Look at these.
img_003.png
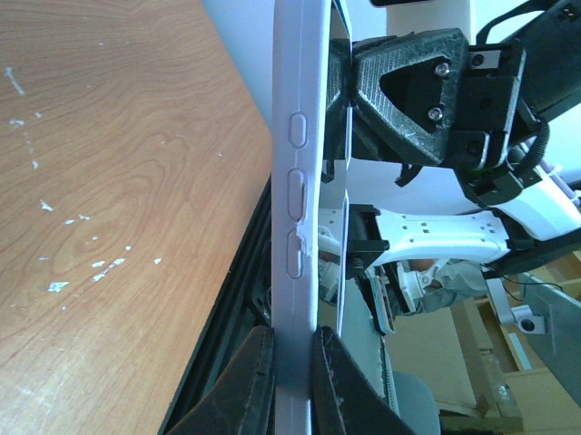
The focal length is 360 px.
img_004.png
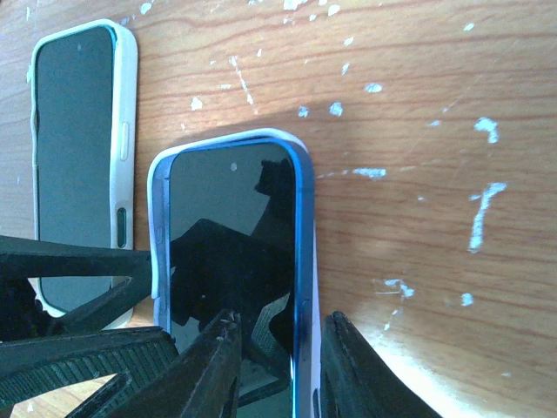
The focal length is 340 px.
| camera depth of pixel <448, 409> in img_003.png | 306 centimetres. |
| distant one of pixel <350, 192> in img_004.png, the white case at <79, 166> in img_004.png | The white case at <79, 166> in img_004.png. |
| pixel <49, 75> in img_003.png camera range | 27 centimetres. |
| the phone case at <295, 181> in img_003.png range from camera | 8 centimetres. |
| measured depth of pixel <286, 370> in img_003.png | 9 centimetres. |
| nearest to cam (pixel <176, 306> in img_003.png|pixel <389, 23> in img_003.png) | Pixel <389, 23> in img_003.png. |
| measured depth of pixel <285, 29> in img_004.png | 12 centimetres. |
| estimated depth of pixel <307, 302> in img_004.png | 12 centimetres. |
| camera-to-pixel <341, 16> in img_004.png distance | 11 centimetres. |
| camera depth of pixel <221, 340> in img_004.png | 7 centimetres. |
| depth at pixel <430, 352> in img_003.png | 339 centimetres. |
